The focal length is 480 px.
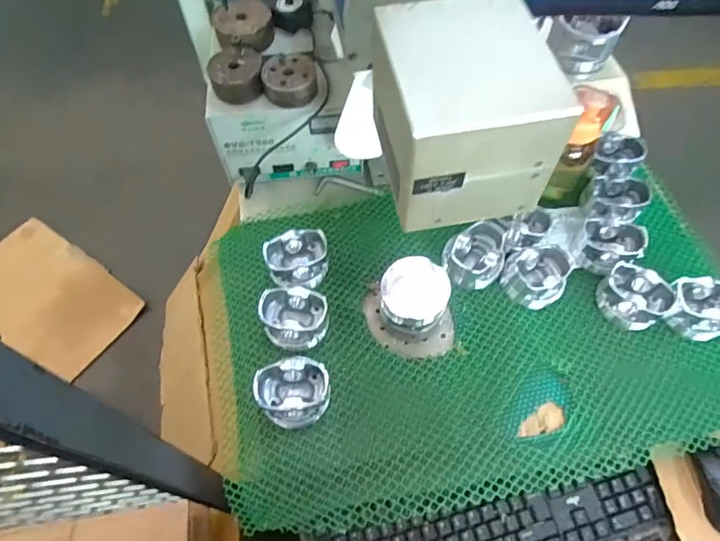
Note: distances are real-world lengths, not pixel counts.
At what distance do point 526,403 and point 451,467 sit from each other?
0.382ft

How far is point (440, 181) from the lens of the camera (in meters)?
0.29

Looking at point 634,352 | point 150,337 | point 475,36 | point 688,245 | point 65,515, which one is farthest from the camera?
point 150,337

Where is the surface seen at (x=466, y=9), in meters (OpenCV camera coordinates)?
(0.067, -0.163, 0.303)

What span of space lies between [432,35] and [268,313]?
0.41 m

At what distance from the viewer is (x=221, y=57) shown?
2.087 ft

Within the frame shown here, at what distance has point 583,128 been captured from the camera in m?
0.63

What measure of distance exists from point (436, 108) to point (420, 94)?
13 mm

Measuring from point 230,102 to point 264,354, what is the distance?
0.34 metres

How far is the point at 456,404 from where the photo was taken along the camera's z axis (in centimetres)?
57.7

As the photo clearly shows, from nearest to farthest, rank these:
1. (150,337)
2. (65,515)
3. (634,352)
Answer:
(634,352) → (65,515) → (150,337)

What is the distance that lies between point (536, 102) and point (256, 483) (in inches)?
19.15

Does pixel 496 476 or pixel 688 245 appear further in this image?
pixel 688 245

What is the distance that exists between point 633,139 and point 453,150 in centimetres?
60.1

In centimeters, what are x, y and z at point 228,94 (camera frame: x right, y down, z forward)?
(-17.4, -23.3, 64.1)

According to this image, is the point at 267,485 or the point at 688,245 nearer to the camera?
the point at 267,485

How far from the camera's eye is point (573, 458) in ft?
1.84

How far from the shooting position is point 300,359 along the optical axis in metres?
0.56

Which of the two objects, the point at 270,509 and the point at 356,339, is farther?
the point at 356,339

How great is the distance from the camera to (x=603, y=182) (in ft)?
2.29

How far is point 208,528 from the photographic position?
86.5 cm

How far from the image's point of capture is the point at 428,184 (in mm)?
296

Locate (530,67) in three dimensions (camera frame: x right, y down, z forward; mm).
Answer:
(98, -117, 279)
